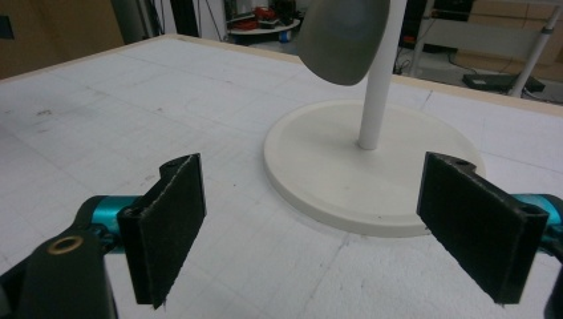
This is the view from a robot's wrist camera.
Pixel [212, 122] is 0 millimeters above the table.
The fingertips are 102 millimeters off the table.
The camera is 175 millimeters above the table.
